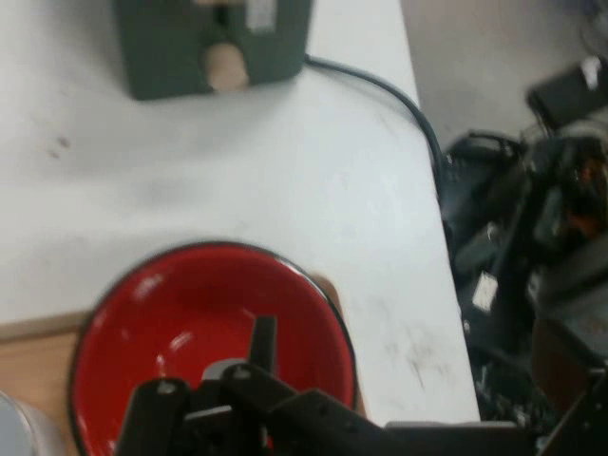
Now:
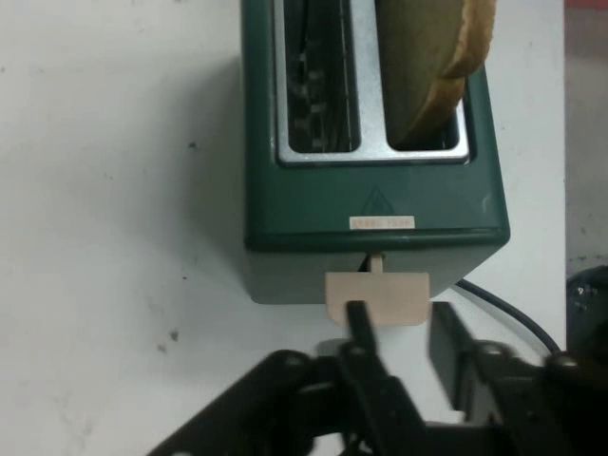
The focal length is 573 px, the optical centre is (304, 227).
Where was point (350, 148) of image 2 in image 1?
out of view
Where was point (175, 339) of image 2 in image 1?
[66, 146]
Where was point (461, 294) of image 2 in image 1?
[325, 75]
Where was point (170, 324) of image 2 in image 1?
[57, 132]
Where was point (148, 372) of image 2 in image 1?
[42, 175]
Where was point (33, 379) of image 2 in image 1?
out of view
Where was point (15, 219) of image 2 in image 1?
out of view
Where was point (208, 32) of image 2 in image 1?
out of view
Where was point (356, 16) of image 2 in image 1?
out of view
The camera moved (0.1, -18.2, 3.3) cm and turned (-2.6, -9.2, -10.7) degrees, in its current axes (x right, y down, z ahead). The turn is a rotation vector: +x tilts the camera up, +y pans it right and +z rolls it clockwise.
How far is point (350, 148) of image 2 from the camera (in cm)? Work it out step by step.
In image 1: out of view, so can't triangulate
Estimated depth ≈ 28.9 cm
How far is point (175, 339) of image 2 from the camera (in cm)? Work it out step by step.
In image 1: (66, 146)
Lens distortion: small
Without the rotation = (66, 146) rotated by (2.6, 9.2, 10.7) degrees = (186, 91)
Shift in y = 91 - 339 = -248 px
Pixels from centre = 91 - 227 = -136 px
Depth = (focal length * move down - pixels from centre * move ahead) / shift = (573 * (-18.2) - (-136) * 3.3) / (-248) = (-10428.6 - (-448.8)) / (-248) = -9979.8 / (-248) = 40.2 cm
